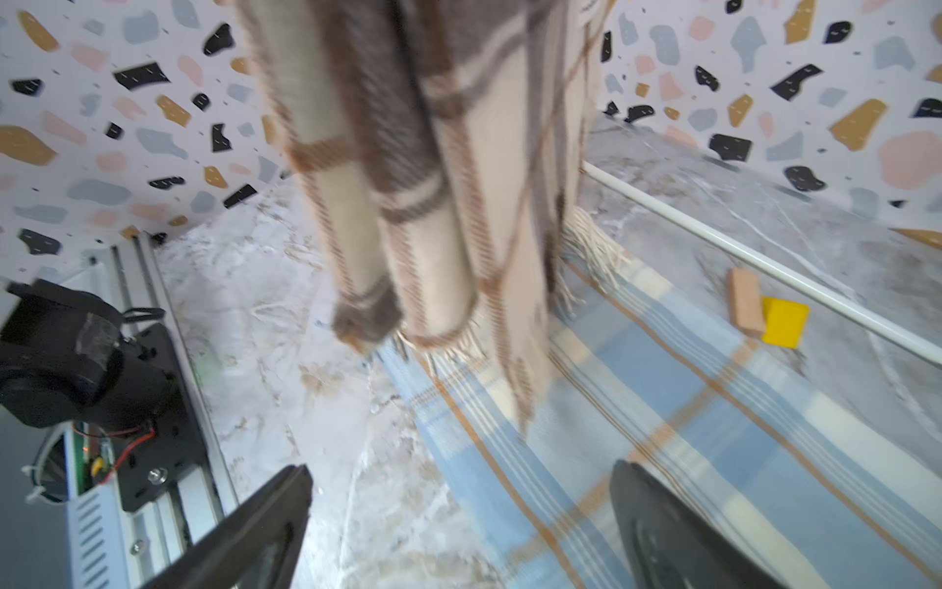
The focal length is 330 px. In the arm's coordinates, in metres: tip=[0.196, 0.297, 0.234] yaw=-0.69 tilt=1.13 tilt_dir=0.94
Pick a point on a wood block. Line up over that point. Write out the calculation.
Wood block: pixel (747, 320)
Where the gripper would land: (495, 539)
Error right in the picture: about 0.262 m
Error up in the picture: about 0.170 m
Picture right, in the arm's axes = (cos(yaw), sin(yaw)) = (cos(-0.69), sin(-0.69)) = (0.771, -0.637)
Picture up, in the arm's axes = (-sin(yaw), cos(yaw)) = (0.637, 0.771)
Move = error right * picture right + error up * picture up = 0.262 * (0.771, -0.637) + 0.170 * (0.637, 0.771) = (0.310, -0.036) m
Target = tip + move = (0.196, 0.297) + (0.310, -0.036) = (0.506, 0.261) m
Length of the move = sqrt(0.310^2 + (-0.036)^2) = 0.312 m
Lined up before moving (within 0.02 m)? 0.312 >= 0.02, so no
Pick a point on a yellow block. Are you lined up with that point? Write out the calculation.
Yellow block: pixel (786, 313)
Where the gripper would land: (495, 539)
Error right in the picture: about 0.295 m
Error up in the picture: about 0.171 m
Picture right, in the arm's axes = (cos(yaw), sin(yaw)) = (cos(-0.69), sin(-0.69)) = (0.771, -0.637)
Picture up, in the arm's axes = (-sin(yaw), cos(yaw)) = (0.637, 0.771)
Move = error right * picture right + error up * picture up = 0.295 * (0.771, -0.637) + 0.171 * (0.637, 0.771) = (0.336, -0.056) m
Target = tip + move = (0.196, 0.297) + (0.336, -0.056) = (0.532, 0.241) m
Length of the move = sqrt(0.336^2 + (-0.056)^2) = 0.341 m
Lined up (within 0.02 m)? 0.341 >= 0.02, so no
